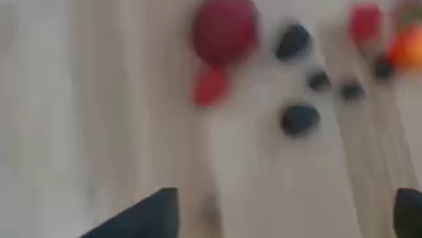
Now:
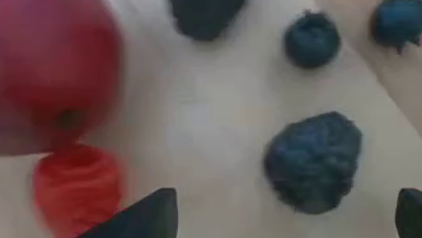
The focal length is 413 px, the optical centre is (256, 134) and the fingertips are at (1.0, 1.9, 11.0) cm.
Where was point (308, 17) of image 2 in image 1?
[321, 72]
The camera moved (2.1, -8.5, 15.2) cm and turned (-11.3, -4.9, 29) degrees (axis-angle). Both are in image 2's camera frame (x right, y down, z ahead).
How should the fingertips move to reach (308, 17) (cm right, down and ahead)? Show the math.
Same point in image 1: (321, 72)
Lens distortion: small
Corrected for the turn = (321, 72) rotated by (11.3, 4.9, -29) degrees = (299, -48)
Shift in y = -48 - 17 = -65 px
Pixels from centre = -48 - 134 = -182 px
Depth = (focal length * move down - pixels from centre * move ahead) / shift = (413 * (-8.5) - (-182) * 15.2) / (-65) = (-3510.5 - (-2766.4)) / (-65) = -744.1 / (-65) = 11.4 cm
Right of the camera = (x - centre x) * depth / focal length = (308 - 256) * 11.4 / 413 = 1.4 cm
Down from the camera = (y - centre y) * depth / focal length = (17 - 134) * 11.4 / 413 = -3.2 cm
Offset = (right, down, depth) - fingertips = (1.4, -3.2, 11.4) - (1.0, 1.9, 11.0) = (0.4, -5.1, 0.4) cm
Between the fingers? no
